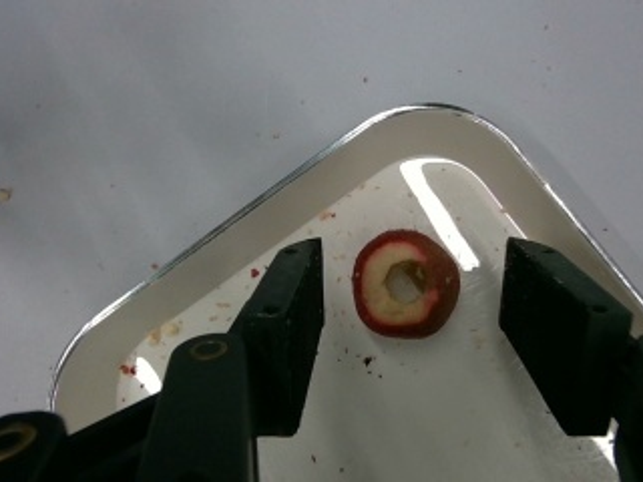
Question: If we moved the tray @ <426, 410> instead of the camera, which way sideways would it need to go to be horizontally centred in the photo?
Answer: Left

Question: What displacement of the red fruit slice @ <406, 284>, in camera-frame left/right, up/down and forward/back, would make it coincide with the tray @ <426, 410>? A rough figure will do.
Answer: 1 cm right; 4 cm down; 1 cm forward

Question: Is the red fruit slice too wide to go between the gripper's fingers at their full opening of 5 cm?
Answer: Nope

